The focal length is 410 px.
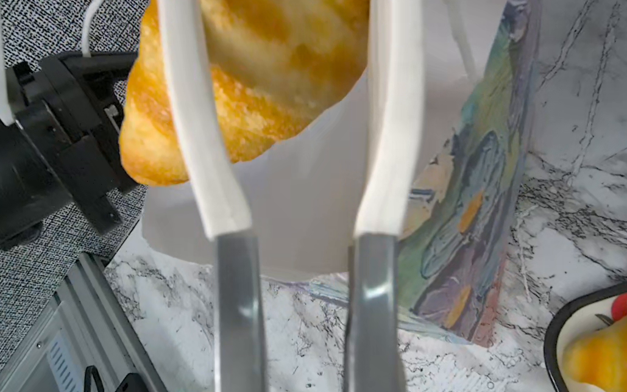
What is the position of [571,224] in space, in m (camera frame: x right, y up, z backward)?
(0.216, -0.023, -0.343)

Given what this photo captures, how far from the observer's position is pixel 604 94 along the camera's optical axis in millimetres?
362

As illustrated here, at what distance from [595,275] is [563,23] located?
22.8 cm

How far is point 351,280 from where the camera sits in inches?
2.58

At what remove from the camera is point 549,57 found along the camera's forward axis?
0.393m

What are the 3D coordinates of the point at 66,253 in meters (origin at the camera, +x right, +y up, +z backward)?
(-0.375, -0.083, -0.618)

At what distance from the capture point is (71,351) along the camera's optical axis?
22.56 inches

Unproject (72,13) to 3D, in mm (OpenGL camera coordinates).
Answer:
(-282, 200, -479)

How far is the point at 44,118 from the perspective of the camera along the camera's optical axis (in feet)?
0.587

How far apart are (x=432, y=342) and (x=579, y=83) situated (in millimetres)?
259

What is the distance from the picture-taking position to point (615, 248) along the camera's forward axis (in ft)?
1.063

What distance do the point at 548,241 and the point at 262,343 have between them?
1.153 ft

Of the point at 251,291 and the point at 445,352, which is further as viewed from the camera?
the point at 445,352

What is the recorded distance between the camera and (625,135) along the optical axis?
34.5 cm

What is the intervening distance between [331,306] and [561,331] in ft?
0.664

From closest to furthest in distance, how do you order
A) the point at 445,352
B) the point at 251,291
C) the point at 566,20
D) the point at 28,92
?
the point at 251,291 < the point at 28,92 < the point at 445,352 < the point at 566,20

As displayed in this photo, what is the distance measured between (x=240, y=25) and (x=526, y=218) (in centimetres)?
34.0

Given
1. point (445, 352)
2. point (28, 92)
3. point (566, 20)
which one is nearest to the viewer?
point (28, 92)

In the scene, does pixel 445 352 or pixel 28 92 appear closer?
pixel 28 92

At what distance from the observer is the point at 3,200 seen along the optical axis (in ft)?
0.600

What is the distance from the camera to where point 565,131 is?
36.7cm

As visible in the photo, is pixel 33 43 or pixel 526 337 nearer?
pixel 526 337

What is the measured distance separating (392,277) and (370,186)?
14mm
